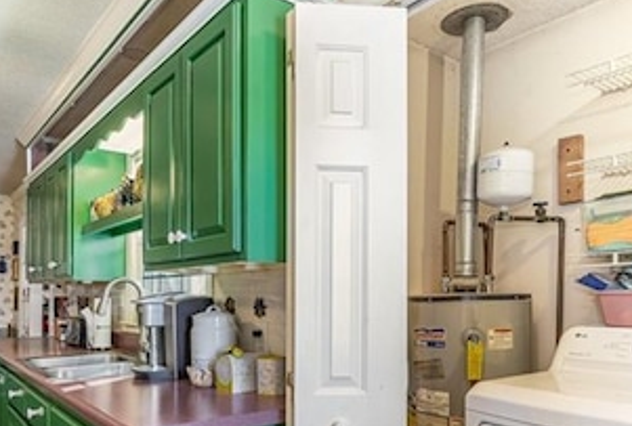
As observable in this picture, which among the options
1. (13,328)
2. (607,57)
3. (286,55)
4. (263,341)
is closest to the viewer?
(286,55)

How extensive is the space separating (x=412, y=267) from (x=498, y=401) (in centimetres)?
103

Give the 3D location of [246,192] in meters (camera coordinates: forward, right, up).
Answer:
(1.51, -0.21, 0.05)

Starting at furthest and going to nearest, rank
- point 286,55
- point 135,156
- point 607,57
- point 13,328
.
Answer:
point 13,328, point 135,156, point 607,57, point 286,55

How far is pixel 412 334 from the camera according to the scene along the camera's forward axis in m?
2.08

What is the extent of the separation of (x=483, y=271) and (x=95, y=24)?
2.10 metres

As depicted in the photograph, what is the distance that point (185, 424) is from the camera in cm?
119

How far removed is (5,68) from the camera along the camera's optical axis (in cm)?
281

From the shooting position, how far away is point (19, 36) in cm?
251

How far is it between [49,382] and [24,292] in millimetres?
3088

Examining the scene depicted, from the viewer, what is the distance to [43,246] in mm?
3558

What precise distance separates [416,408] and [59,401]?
133cm

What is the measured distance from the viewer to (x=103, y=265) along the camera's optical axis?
315 centimetres

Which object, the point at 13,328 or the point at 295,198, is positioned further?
the point at 13,328

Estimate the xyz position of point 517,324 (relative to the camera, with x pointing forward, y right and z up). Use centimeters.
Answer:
(209, 77, -45)

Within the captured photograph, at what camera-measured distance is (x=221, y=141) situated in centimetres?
158

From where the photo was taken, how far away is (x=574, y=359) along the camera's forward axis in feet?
5.92

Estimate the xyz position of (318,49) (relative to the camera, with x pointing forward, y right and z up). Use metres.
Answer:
(1.46, -0.01, 0.41)

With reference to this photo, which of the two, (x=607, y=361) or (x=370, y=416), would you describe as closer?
(x=370, y=416)

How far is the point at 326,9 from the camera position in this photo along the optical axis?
148 centimetres

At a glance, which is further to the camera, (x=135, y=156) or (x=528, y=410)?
(x=135, y=156)

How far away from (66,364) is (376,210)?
6.55 feet

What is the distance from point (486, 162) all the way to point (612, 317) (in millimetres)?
743
